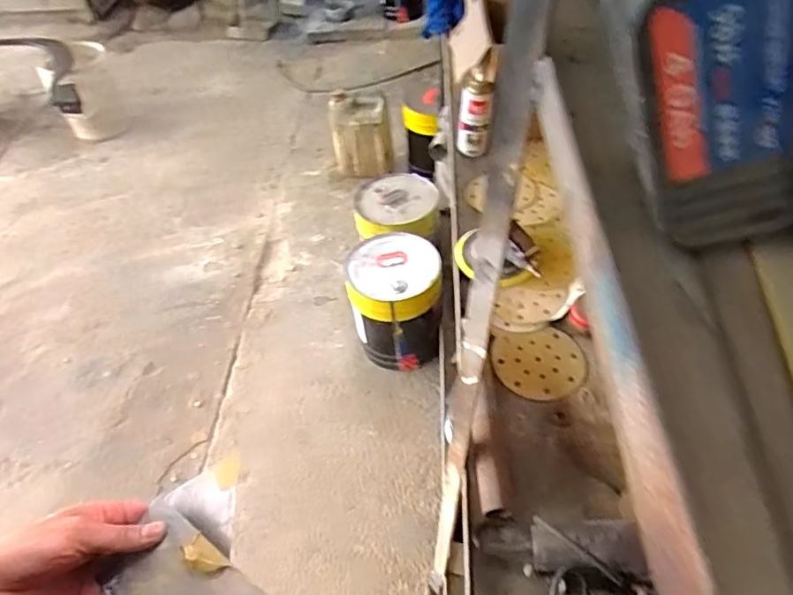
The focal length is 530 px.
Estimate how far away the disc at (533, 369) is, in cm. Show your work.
Edges: (491, 364), (587, 364)
True span ≈ 15.4 cm
Apparent span = 587 - 491 = 96 px
Depth = focal length · true span / apparent span = 530 · 15.4 / 96 = 85.0 cm
